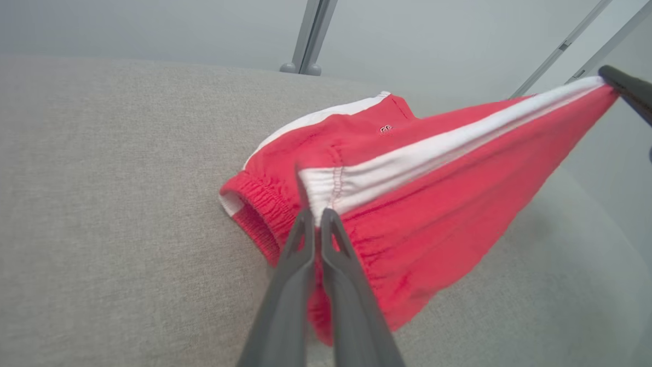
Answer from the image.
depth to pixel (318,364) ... 15.6 centimeters
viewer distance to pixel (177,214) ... 18.0 centimeters
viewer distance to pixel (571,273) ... 31.0 centimeters
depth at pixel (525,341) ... 22.4 centimeters
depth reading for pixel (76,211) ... 15.9 centimeters
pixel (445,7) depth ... 72.0 centimeters
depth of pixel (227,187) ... 17.9 centimeters
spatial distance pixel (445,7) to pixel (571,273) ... 70.9 centimeters
